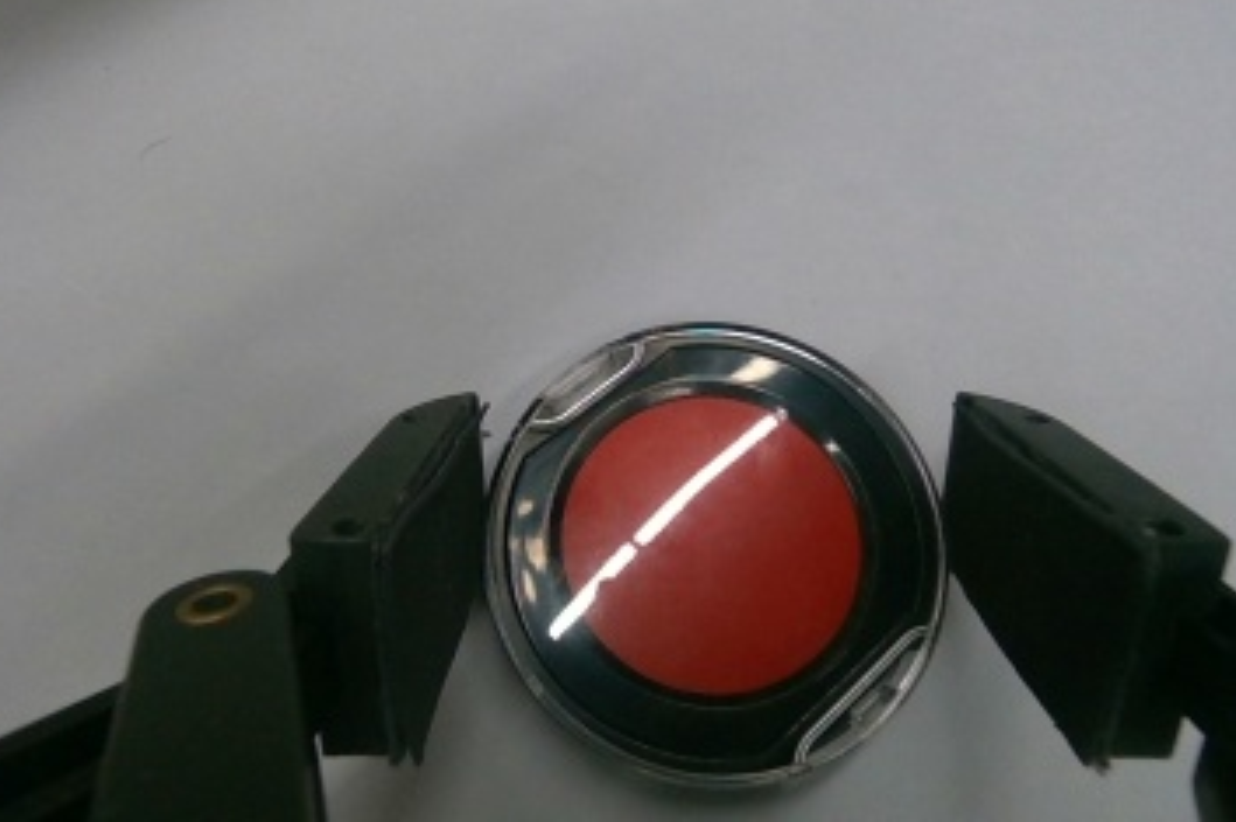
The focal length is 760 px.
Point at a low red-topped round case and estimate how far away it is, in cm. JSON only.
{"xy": [719, 571], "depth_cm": 8.6}
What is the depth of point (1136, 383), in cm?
12.2
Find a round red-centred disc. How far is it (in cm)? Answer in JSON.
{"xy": [709, 512], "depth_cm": 8.9}
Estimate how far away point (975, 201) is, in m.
0.135
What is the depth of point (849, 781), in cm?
9.7
